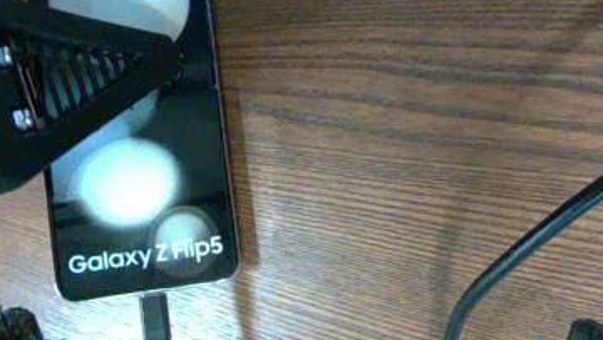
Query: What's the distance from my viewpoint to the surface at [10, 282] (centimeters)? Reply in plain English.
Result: In camera coordinates, the surface at [10, 282] has a depth of 31.3 cm.
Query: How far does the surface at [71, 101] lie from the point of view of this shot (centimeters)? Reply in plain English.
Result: In camera coordinates, the surface at [71, 101] has a depth of 18.6 cm.
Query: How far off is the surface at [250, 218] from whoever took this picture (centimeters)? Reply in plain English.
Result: The surface at [250, 218] sits 21.9 cm from the camera.
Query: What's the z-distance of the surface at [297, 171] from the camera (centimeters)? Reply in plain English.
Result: The photo places the surface at [297, 171] at a depth of 20.6 cm.
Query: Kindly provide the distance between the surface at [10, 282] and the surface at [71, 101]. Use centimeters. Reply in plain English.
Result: The vector from the surface at [10, 282] to the surface at [71, 101] has a length of 17.6 cm.
